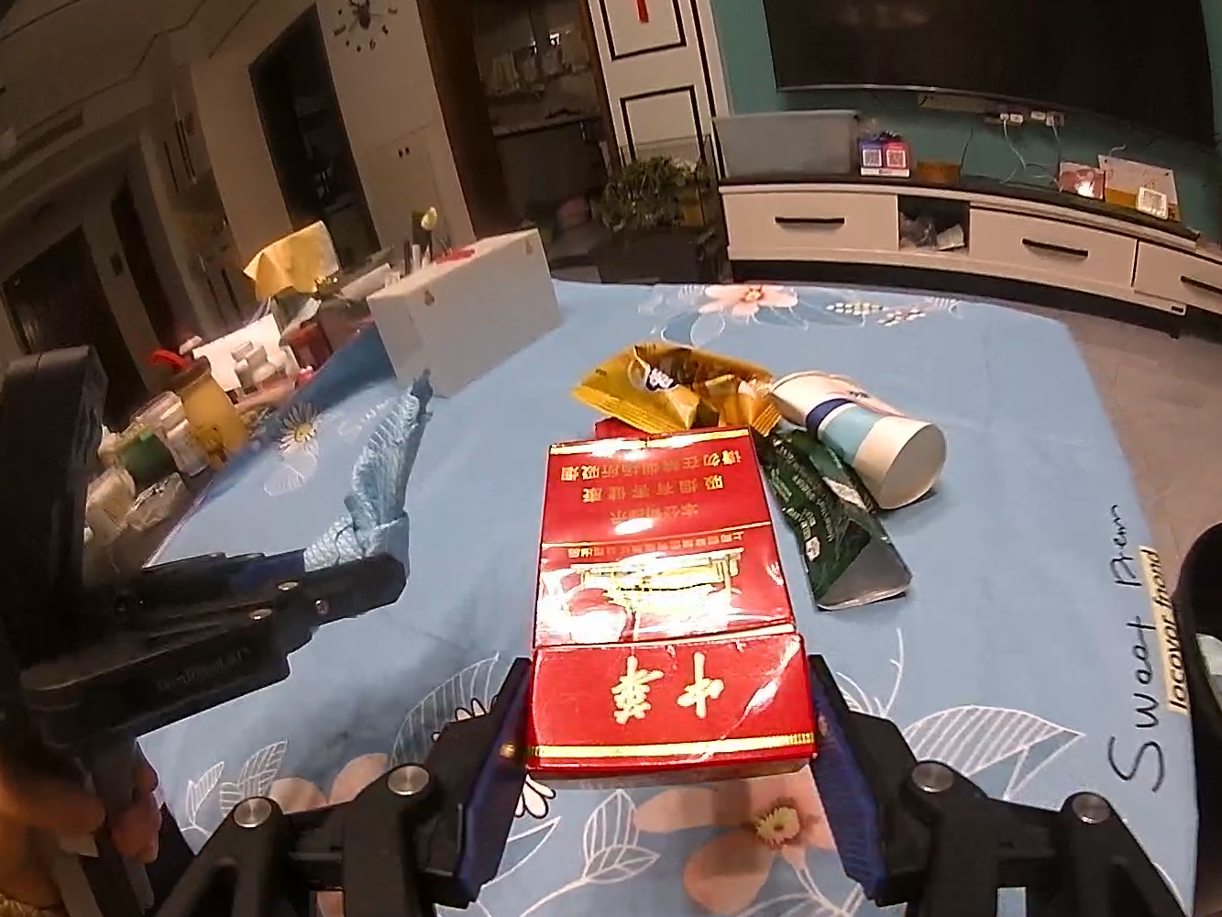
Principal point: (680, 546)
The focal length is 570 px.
Assuming the axes x right, y down, z forward, what is the location of the yellow strip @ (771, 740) in centimetres relative to the camera?
Answer:
[1.8, 3.9, 9.9]
